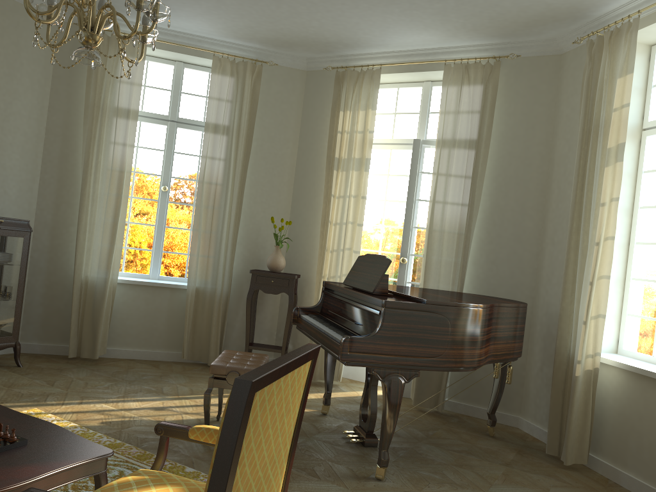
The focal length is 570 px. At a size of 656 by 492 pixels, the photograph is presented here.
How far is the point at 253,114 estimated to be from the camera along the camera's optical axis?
6328mm

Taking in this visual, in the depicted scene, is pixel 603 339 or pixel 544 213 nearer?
pixel 603 339

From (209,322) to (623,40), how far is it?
4.72 metres

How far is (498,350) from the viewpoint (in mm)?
4257

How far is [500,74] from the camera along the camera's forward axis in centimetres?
556

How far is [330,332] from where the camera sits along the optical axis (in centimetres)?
402

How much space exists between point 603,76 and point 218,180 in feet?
12.7

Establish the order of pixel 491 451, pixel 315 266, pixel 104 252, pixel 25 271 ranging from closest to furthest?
pixel 491 451 < pixel 25 271 < pixel 104 252 < pixel 315 266

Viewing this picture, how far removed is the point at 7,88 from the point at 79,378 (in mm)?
2908

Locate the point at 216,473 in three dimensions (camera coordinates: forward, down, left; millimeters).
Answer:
(1392, 558, 272)

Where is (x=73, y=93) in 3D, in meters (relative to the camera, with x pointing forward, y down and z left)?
(6.00, -1.61, 2.69)

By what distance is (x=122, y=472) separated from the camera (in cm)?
330

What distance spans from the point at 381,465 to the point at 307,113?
4242 millimetres

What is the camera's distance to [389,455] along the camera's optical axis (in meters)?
4.11

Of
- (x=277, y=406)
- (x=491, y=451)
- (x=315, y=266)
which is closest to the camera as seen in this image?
(x=277, y=406)

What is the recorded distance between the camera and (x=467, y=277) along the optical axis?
5583mm

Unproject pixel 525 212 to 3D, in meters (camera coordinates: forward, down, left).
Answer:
(5.36, -0.32, -1.86)

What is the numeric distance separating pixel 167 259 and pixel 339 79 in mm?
2834

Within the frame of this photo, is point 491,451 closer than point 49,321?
Yes

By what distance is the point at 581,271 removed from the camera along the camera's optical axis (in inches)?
177

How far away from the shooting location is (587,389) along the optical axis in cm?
422

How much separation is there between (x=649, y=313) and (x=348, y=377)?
322cm

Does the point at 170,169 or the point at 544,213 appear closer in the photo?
the point at 544,213
